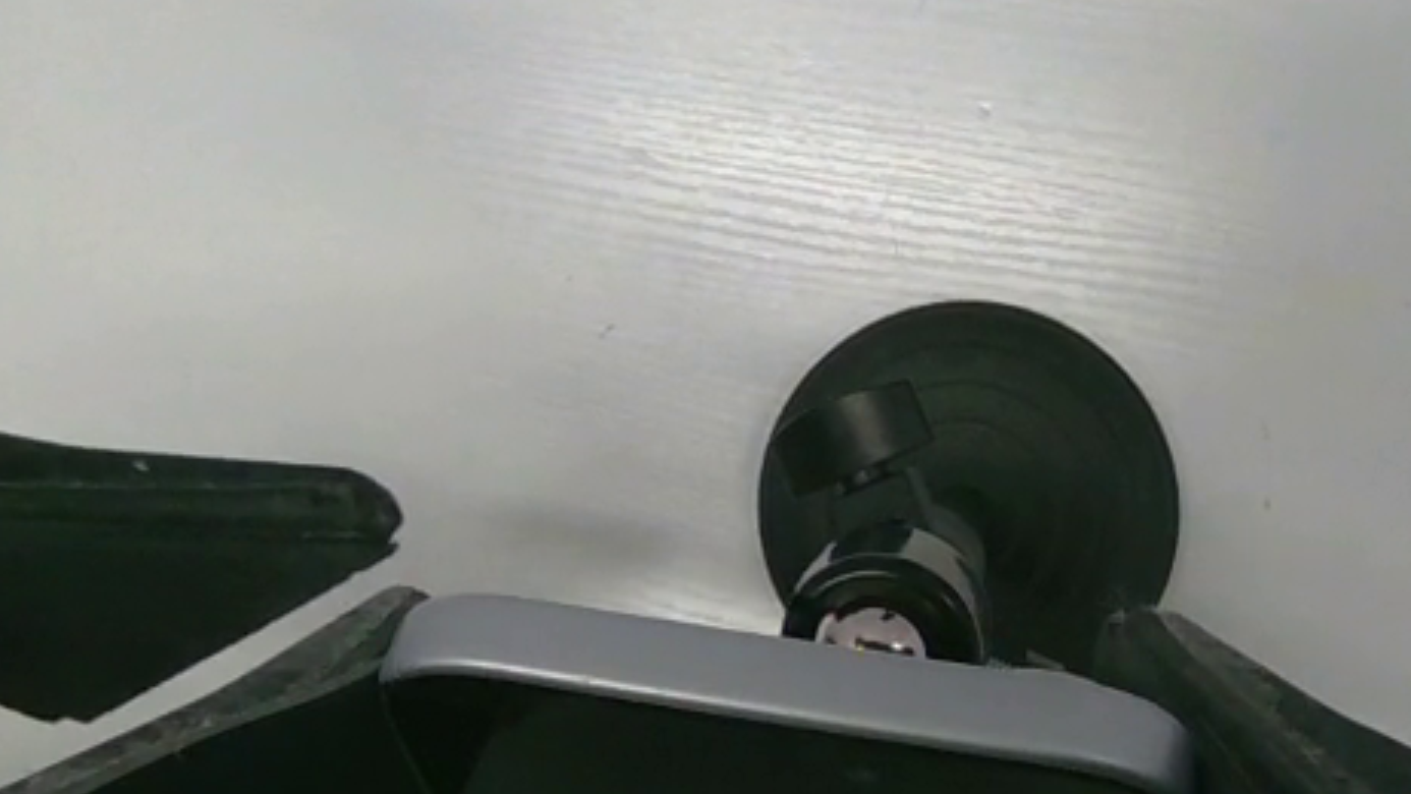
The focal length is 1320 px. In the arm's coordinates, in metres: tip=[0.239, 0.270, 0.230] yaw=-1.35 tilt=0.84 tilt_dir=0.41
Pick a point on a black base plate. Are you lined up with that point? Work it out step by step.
Black base plate: pixel (1046, 465)
Going straight down, the gripper lands at: (783, 622)
Offset right in the image ~ 0.023 m
Offset up in the image ~ 0.008 m
Image right, in the arm's axes = (cos(yaw), sin(yaw)) = (cos(-1.35), sin(-1.35)) = (0.219, -0.976)
Image up, in the arm's axes = (-sin(yaw), cos(yaw)) = (0.976, 0.219)
Move = offset right * image right + offset up * image up = 0.023 * (0.219, -0.976) + 0.008 * (0.976, 0.219) = (0.013, -0.021) m
Target = tip + move = (0.239, 0.270) + (0.013, -0.021) = (0.252, 0.249) m
Length of the move = sqrt(0.013**2 + (-0.021)**2) = 0.025 m
Lined up (within 0.02 m)? 0.025 >= 0.02, so no
